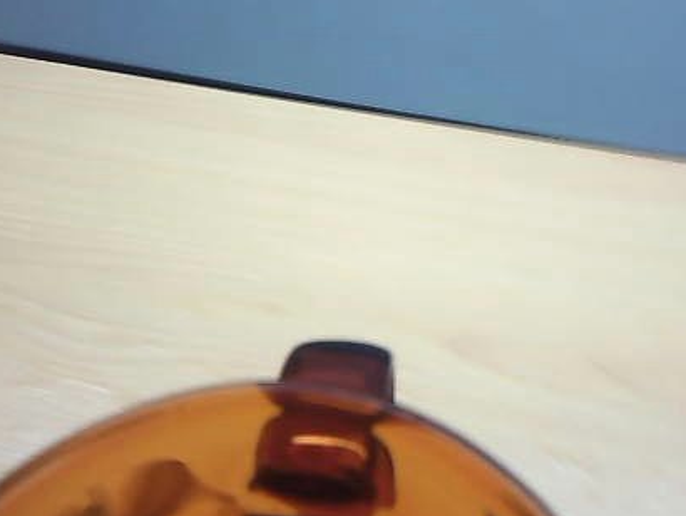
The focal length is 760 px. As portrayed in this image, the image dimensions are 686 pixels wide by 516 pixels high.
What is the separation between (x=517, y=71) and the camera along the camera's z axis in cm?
47.5

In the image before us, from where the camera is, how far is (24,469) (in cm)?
30.4

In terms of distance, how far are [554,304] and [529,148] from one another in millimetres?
141

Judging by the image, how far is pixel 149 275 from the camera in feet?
1.284

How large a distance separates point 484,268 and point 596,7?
0.564 ft

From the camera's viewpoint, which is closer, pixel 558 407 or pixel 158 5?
pixel 558 407

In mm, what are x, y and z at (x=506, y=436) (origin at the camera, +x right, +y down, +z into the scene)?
(69, 76, 325)

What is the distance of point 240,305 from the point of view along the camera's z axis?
0.377m

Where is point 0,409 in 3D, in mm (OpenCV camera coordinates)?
(-143, 63, 329)

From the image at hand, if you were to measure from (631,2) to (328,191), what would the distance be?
0.207 m

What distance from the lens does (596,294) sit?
39.1 centimetres

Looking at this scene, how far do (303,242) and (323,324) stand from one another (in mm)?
61

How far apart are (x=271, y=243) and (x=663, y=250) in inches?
8.54

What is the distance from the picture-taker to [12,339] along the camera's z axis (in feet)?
1.173

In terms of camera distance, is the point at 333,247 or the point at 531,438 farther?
the point at 333,247

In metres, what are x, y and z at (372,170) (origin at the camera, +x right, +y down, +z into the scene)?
(0.018, -0.054, 0.465)

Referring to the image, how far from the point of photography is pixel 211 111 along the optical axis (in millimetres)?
508

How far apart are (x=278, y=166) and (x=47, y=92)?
0.176 m

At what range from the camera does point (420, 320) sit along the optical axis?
1.223ft

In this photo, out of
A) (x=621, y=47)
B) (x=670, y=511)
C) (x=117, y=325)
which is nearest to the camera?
(x=670, y=511)

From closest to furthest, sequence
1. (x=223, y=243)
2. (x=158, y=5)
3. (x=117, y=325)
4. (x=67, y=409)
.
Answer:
(x=67, y=409) < (x=117, y=325) < (x=223, y=243) < (x=158, y=5)

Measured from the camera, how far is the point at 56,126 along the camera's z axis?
48.8 centimetres

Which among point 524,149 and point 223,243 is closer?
point 223,243
